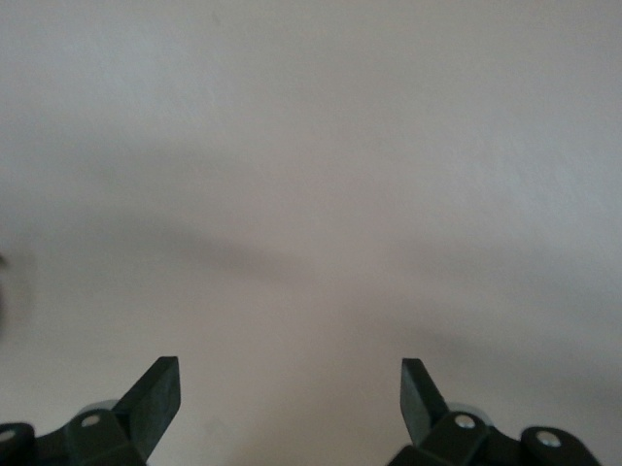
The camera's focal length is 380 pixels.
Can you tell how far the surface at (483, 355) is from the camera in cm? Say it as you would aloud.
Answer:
Thirty-five centimetres
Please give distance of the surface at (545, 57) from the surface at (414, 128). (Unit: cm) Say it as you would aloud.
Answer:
Twelve centimetres
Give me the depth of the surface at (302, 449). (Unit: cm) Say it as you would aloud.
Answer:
Thirty-eight centimetres
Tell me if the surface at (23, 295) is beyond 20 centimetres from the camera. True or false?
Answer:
True
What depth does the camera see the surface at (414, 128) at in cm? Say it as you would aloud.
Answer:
Thirty-two centimetres
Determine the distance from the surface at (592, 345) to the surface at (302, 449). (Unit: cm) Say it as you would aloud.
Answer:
Twenty-nine centimetres
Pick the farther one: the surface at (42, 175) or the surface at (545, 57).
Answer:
The surface at (42, 175)
